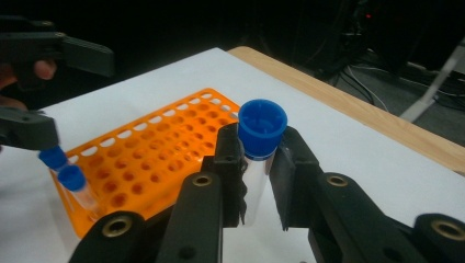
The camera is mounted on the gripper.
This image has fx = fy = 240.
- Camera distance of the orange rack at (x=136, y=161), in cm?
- approx. 27.8 cm
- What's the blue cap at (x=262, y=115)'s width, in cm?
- approx. 1.3 cm
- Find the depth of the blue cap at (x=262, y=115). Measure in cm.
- approx. 7.2 cm
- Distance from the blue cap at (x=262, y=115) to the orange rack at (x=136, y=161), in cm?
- approx. 24.2 cm
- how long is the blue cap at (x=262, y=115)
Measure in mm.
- approx. 19 mm
